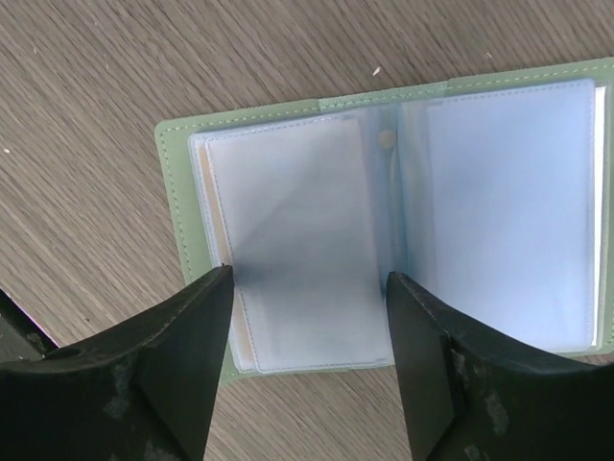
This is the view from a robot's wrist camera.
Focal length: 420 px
the surface at (x=4, y=84) z-depth: 15.2 cm
nearer to lens (the surface at (x=373, y=142) / the surface at (x=460, y=405)): the surface at (x=460, y=405)
front-most of the surface at (x=346, y=51), the surface at (x=68, y=266): the surface at (x=346, y=51)
the surface at (x=460, y=405) ↔ the surface at (x=552, y=153) distance: 10.1 cm
the surface at (x=552, y=153) z distance from camera: 13.6 cm
